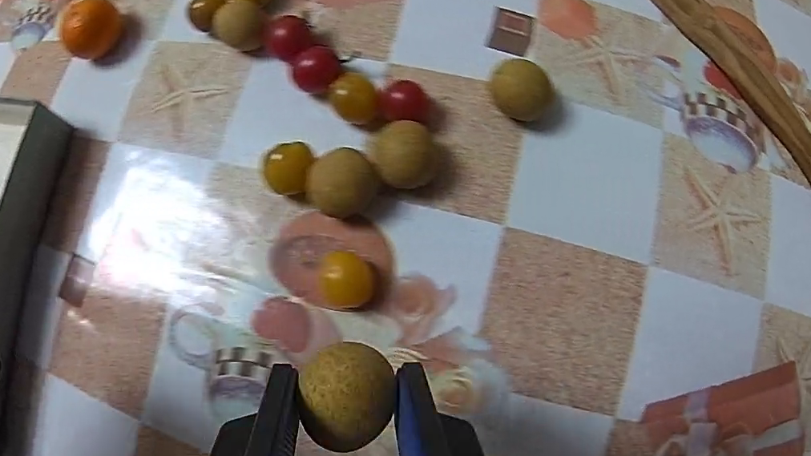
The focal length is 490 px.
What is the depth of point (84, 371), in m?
0.220
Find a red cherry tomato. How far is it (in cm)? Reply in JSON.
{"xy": [317, 65], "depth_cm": 20.2}
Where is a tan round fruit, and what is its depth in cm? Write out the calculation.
Position in the image: (349, 380)
Endpoints: (346, 342), (346, 451)
Size in pixels = 451 − 342 = 109 px
Real size ≈ 2.6 cm
Distance from the camera = focal length × real size / size in pixels = 490 × 2.6 / 109 = 11.7 cm
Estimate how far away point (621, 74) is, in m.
0.194
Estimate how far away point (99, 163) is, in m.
0.239
